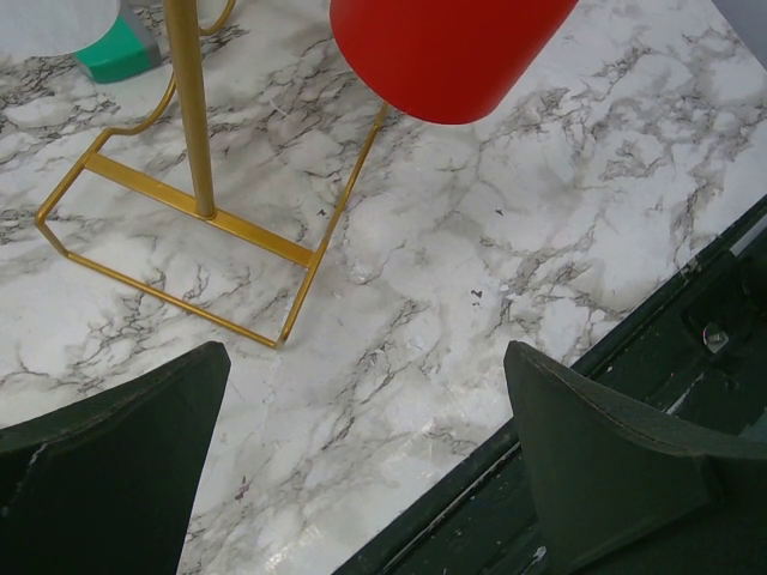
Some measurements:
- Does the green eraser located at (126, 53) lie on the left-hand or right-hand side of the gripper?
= left
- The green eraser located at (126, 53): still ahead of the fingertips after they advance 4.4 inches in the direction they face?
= yes
